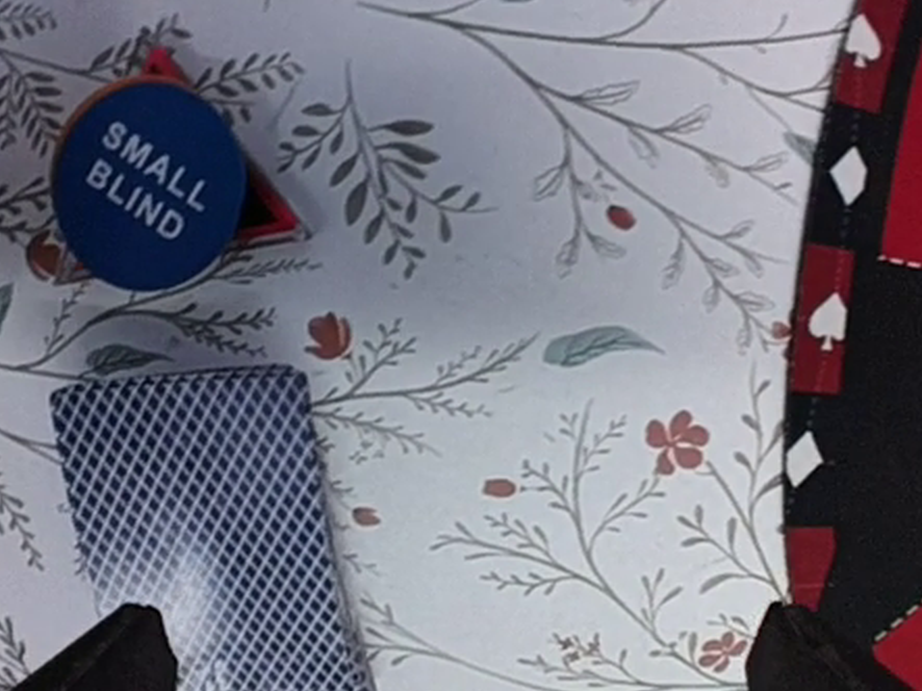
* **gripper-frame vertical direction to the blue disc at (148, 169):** up
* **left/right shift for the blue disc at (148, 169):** left 0.072 meters
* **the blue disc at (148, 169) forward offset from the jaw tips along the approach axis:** 0.086 meters
